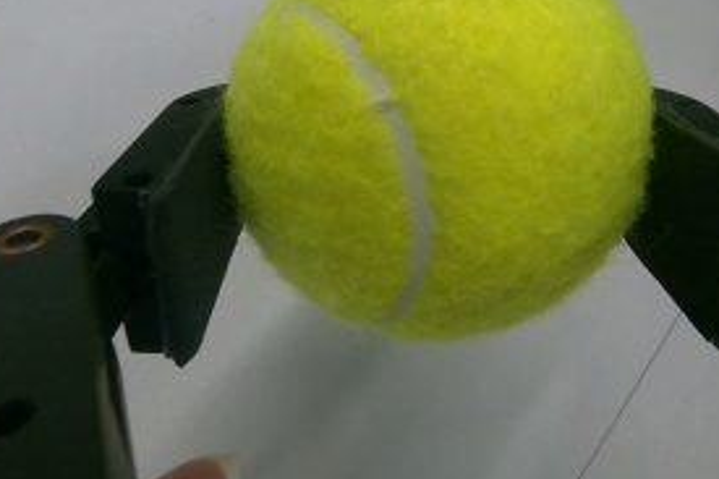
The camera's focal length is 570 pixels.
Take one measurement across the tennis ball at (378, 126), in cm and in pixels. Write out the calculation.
Physical size ≈ 6.8 cm
Opposite edges: (226, 126), (649, 126)
Size in pixels = 649 - 226 = 423 px
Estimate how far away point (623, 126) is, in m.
0.085
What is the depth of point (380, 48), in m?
0.077
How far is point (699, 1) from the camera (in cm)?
26.1
